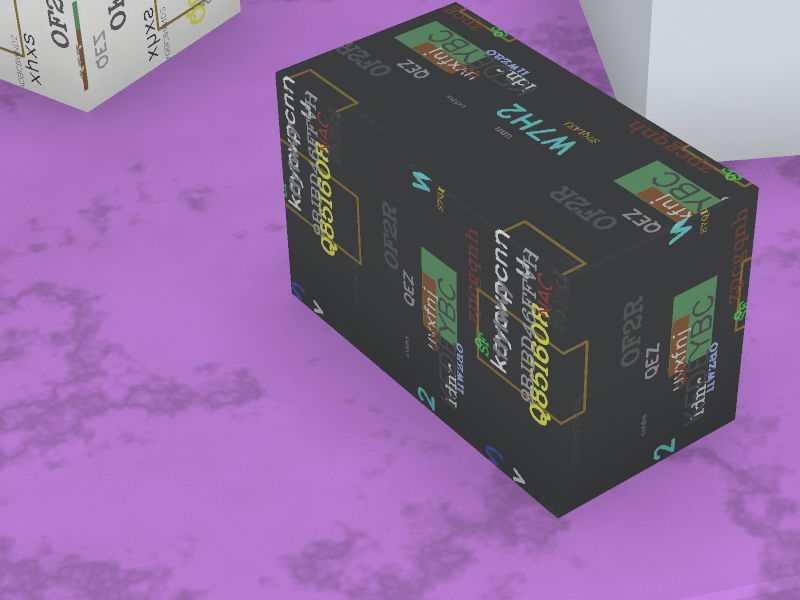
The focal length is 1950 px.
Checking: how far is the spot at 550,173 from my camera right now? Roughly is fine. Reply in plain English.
Estimated at 50 cm.
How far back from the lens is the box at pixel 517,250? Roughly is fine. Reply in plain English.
Roughly 47 cm from the viewpoint.
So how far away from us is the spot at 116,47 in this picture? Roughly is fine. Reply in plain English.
It's roughly 68 cm from the lens.
